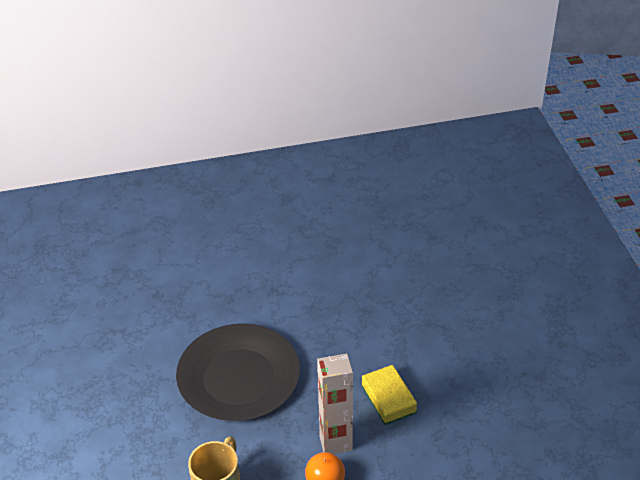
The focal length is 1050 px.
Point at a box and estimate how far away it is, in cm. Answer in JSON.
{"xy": [335, 403], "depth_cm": 167.5}
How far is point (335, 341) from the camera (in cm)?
195.0
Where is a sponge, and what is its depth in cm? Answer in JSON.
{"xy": [389, 394], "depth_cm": 182.2}
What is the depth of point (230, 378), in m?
1.887
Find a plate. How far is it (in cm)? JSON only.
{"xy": [238, 372], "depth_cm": 189.6}
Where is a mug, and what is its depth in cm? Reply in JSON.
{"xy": [215, 461], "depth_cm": 170.3}
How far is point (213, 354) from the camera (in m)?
1.924
